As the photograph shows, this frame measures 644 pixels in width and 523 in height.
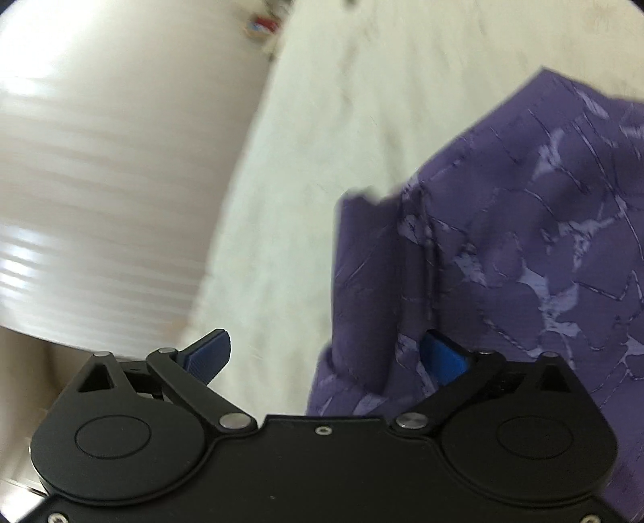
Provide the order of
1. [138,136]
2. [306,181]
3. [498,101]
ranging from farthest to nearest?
[138,136]
[306,181]
[498,101]

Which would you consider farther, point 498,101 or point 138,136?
point 138,136

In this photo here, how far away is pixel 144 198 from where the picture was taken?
1.300m

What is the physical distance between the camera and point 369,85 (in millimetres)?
389

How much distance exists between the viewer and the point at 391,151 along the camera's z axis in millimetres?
320

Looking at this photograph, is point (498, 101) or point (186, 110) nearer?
point (498, 101)

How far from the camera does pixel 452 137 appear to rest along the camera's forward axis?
9.71 inches

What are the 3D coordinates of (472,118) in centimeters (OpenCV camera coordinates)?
(13.8, -13.7, 22.9)

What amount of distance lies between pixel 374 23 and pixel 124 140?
1.334 m

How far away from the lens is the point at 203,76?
4.137 feet

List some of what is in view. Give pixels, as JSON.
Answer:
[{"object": "garment", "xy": [503, 248]}]

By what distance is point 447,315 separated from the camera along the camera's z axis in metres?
0.213

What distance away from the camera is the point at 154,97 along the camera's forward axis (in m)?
1.172

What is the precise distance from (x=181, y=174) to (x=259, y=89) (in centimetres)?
62.7

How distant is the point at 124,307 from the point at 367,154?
1.595m

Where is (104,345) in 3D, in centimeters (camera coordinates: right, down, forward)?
(-128.9, 46.6, 137.2)

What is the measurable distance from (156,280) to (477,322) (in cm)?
160.9

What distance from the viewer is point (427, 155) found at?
271 mm
